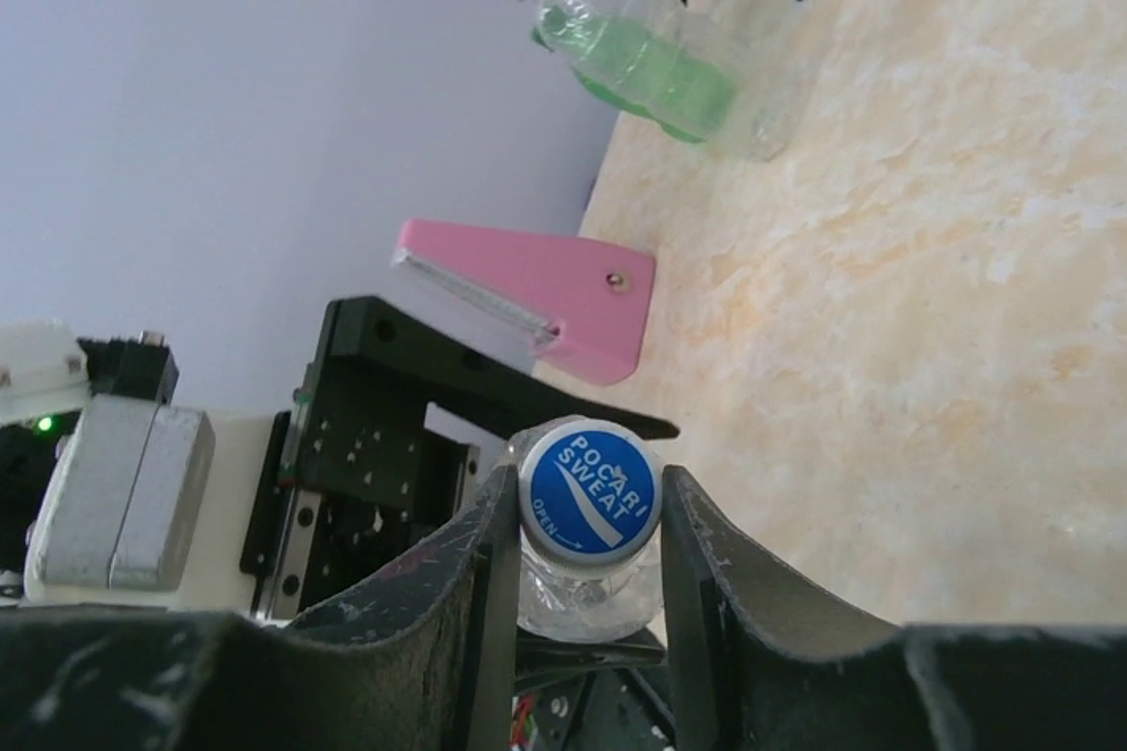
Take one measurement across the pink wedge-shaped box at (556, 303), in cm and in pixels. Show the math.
Physical size ≈ 17.1 cm
Edges: (431, 276), (645, 322)
Apparent size = √((645 - 431)² + (322 - 276)²) = 219 px
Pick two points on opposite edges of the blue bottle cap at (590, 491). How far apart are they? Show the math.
Physical size ≈ 2.9 cm
Edges: (590, 420), (590, 574)
Apparent size = 574 - 420 = 154 px
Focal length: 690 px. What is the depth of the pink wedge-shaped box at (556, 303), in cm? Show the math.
Depth = focal length · physical size / apparent size = 690 · 17.1 / 219 = 53.9 cm
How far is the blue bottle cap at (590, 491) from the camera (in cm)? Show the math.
Depth = focal length · physical size / apparent size = 690 · 2.9 / 154 = 13.0 cm
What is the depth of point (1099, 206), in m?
0.257
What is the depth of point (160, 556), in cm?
15.6
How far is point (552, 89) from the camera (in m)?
0.800
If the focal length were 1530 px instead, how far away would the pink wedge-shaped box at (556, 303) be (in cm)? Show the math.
Depth = focal length · physical size / apparent size = 1530 · 17.1 / 219 = 119.5 cm
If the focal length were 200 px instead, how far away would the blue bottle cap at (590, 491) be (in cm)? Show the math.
Depth = focal length · physical size / apparent size = 200 · 2.9 / 154 = 3.8 cm
